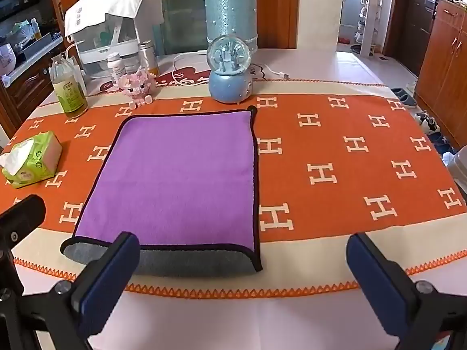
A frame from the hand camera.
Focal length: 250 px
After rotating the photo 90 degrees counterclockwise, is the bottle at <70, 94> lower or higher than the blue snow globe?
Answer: lower
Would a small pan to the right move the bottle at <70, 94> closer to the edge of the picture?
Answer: yes
